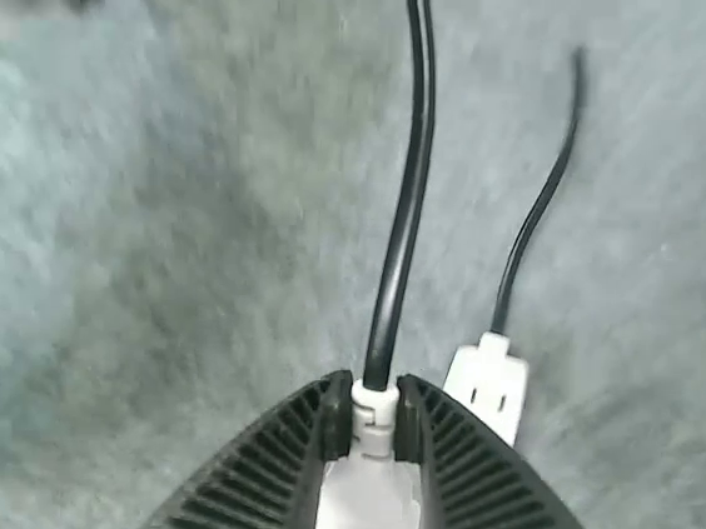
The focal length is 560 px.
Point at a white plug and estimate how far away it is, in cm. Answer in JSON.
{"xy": [485, 380], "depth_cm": 22.8}
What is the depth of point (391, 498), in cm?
13.5
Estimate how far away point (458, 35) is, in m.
0.241
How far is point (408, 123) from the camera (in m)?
0.240
